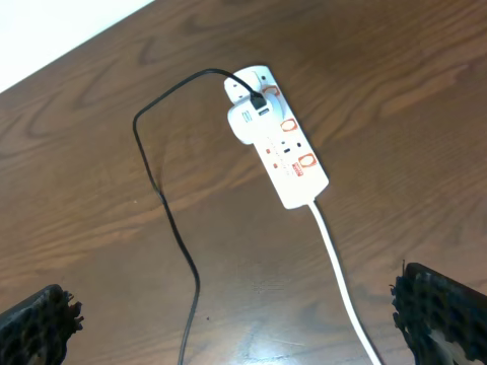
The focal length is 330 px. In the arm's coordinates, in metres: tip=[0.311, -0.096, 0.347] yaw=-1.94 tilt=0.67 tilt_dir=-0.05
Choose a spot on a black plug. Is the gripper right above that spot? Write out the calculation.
Black plug: at (255, 99)
Going straight down, the gripper lands at: (289, 261)
Error right in the picture ≈ -0.031 m
Error up in the picture ≈ 0.199 m
Picture right, in the arm's axes = (cos(yaw), sin(yaw)) = (cos(-1.94), sin(-1.94)) = (-0.361, -0.933)
Picture up, in the arm's axes = (-sin(yaw), cos(yaw)) = (0.933, -0.361)
Move = error right × picture right + error up × picture up = -0.031 × (-0.361, -0.933) + 0.199 × (0.933, -0.361) = (0.197, -0.043) m
New position = tip + move = (0.311, -0.096) + (0.197, -0.043) = (0.508, -0.139) m
Distance to move = √(0.197² + (-0.043)²) = 0.202 m
Lined up (within 0.02 m)? 0.202 ≥ 0.02, so no
